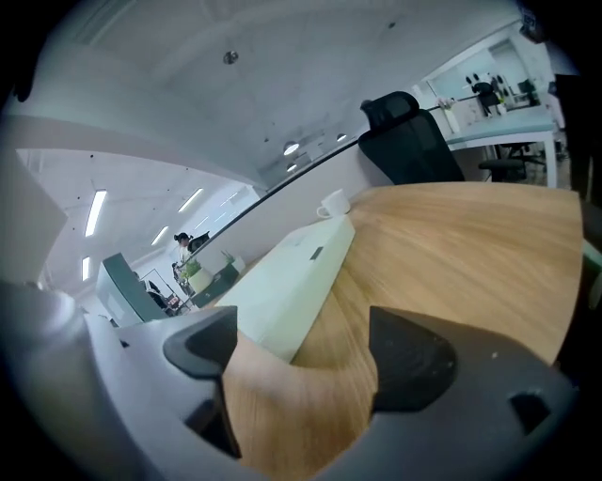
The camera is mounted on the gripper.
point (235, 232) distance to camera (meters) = 0.737
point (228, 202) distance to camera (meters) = 4.844
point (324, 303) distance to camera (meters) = 0.209
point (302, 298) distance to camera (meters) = 0.183
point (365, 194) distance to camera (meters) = 0.608
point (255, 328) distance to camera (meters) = 0.149
